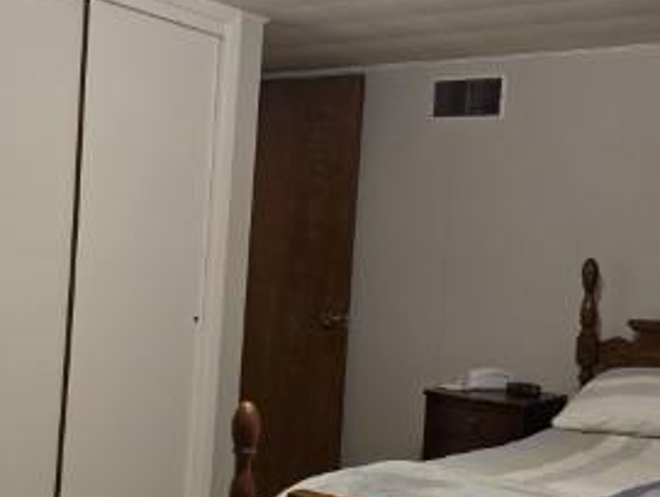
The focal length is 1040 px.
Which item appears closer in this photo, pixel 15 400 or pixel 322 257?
pixel 15 400

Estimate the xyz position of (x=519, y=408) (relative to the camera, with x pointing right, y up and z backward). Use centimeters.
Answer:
(70, -59, -391)

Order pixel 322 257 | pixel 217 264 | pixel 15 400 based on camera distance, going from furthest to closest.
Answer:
1. pixel 322 257
2. pixel 217 264
3. pixel 15 400

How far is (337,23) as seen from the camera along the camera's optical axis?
13.1 feet

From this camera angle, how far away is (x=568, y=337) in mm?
4299

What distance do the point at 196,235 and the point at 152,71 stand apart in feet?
2.08

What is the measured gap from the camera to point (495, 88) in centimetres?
454

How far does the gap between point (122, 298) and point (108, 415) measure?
41cm

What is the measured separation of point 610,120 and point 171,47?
1.80 meters

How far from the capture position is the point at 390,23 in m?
3.97

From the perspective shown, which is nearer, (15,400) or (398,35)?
(15,400)

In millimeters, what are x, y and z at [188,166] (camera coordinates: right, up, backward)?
(-524, 301, -3798)

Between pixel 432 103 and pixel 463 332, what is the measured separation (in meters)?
1.03

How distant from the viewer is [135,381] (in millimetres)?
3627

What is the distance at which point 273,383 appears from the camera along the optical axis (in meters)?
5.00

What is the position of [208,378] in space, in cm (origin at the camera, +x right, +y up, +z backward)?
(-46, -50, -390)

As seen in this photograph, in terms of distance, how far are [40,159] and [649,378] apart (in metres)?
2.20

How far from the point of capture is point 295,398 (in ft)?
16.2

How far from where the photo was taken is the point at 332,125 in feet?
16.1

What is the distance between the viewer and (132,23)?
3.51m

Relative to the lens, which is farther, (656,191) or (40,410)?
(656,191)

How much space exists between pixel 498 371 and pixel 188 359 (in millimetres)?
1256

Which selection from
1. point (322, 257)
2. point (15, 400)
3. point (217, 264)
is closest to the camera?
point (15, 400)
